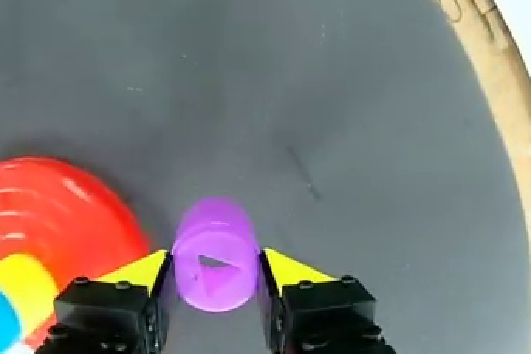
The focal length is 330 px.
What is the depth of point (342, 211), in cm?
21.8
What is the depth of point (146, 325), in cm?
7.5
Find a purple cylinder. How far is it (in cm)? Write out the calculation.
Location: (214, 254)
Opposite edges: (172, 255), (259, 255)
Size in the image = 259 - 172 = 87 px
Actual size ~ 3.0 cm
Depth = focal length * actual size / size in the image = 330 * 3.0 / 87 = 11.4 cm
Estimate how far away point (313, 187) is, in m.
0.217
